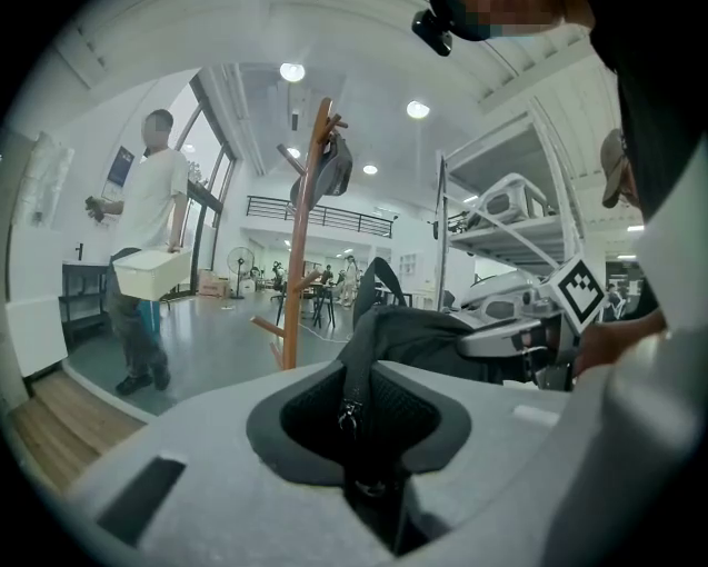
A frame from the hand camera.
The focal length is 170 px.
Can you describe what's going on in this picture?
A fisheye view of a bright, high-ceilinged workspace shows a wooden coat stand, metal shelving, a dark bag or strap in front of the gripper, and a person in a white T-shirt carrying a pale box.

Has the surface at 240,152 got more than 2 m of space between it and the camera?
yes

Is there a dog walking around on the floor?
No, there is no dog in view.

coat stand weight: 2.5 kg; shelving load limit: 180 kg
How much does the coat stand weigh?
2.5 kg

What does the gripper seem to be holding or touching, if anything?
A black strap, apparently of a dark bag

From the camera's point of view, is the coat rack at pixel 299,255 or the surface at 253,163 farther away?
the surface at 253,163

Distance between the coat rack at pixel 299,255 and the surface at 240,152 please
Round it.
6.5 m

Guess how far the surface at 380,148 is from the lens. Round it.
4.5 m

